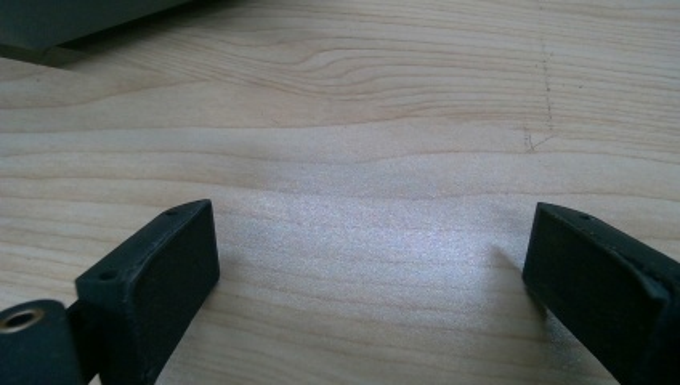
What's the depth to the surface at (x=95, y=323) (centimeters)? It's 4 centimeters away.
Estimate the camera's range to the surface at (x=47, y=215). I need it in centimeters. Estimated at 8 centimeters.
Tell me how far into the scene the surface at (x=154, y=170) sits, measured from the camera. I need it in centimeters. I'd say 8 centimeters.
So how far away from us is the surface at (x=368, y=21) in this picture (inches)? 4 inches or so.
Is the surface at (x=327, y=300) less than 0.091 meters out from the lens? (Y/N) Y
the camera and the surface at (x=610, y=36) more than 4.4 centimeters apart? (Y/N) Y
